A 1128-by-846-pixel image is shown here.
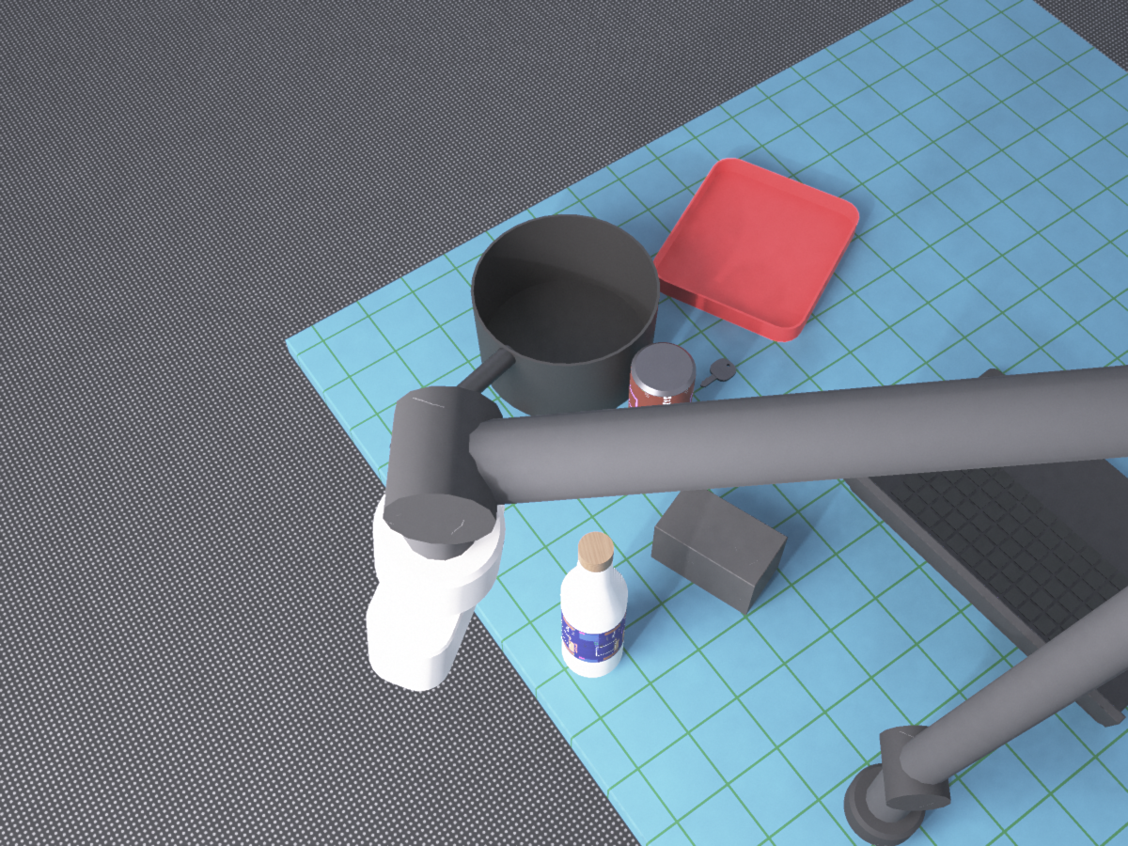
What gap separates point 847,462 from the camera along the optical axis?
0.56m

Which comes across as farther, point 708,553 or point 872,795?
point 708,553

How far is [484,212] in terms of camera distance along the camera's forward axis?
8.416 feet

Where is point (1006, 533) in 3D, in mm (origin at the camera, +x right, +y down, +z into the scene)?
(454, 113, 1299)

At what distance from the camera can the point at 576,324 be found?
1447mm

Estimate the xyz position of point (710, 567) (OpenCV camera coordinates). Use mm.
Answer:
(142, 140, 1233)

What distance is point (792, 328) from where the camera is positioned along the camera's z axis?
141.8 cm

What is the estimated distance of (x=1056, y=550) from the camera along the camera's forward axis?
1.29 meters

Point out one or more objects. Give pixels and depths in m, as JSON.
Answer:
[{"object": "bottle", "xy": [593, 609], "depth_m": 1.106}, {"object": "box", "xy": [717, 547], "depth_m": 1.228}]

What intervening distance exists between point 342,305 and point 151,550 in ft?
1.94

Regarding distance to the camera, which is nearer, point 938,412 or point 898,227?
point 938,412

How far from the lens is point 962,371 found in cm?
141.6

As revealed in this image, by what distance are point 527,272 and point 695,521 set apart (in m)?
0.38

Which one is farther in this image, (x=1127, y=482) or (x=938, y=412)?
(x=1127, y=482)

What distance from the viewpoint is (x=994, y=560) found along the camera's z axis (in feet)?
4.21

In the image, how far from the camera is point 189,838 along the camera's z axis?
1933 mm

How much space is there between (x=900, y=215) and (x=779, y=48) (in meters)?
1.40

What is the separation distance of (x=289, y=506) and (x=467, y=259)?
2.887 ft
